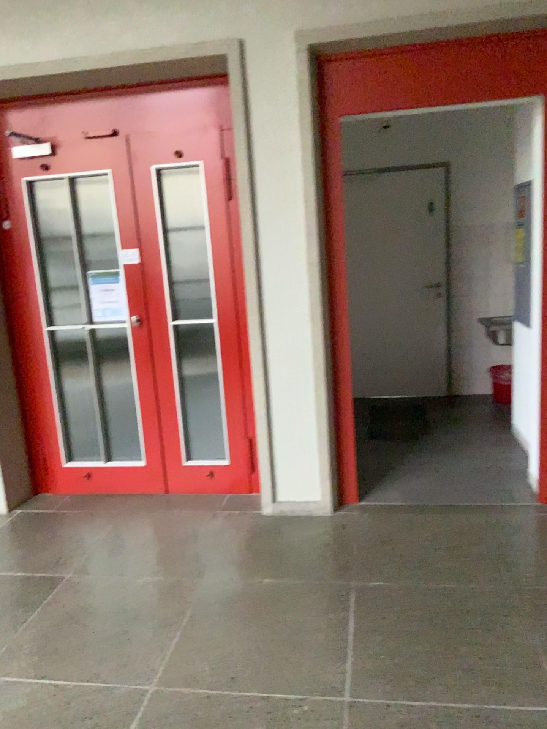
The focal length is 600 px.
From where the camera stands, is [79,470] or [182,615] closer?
[182,615]

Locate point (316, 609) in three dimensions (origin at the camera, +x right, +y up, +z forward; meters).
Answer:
(0.18, -1.04, 2.48)

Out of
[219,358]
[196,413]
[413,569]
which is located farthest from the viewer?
[196,413]

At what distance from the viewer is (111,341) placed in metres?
3.64

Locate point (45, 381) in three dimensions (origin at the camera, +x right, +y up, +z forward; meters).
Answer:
(-1.39, -0.15, 3.70)

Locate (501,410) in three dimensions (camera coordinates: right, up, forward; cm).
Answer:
(180, -42, 476)

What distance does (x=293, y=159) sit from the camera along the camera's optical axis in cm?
301

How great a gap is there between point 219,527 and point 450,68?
261cm

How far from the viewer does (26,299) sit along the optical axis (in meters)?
3.61

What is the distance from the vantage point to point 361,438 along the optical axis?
4.50m

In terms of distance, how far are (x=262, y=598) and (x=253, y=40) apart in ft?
8.51

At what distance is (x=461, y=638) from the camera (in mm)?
2238

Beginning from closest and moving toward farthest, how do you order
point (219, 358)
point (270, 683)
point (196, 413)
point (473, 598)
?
point (270, 683)
point (473, 598)
point (219, 358)
point (196, 413)

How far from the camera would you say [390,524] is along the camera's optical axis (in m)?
3.18

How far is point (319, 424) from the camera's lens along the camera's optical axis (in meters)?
3.31

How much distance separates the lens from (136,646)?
232 centimetres

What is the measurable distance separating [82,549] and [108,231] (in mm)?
1752

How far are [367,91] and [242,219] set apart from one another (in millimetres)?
884

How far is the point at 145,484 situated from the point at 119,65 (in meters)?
2.36

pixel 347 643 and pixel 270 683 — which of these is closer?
pixel 270 683

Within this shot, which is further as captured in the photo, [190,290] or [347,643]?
[190,290]

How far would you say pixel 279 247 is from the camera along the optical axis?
10.2 feet

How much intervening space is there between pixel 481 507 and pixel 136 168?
2.67 meters
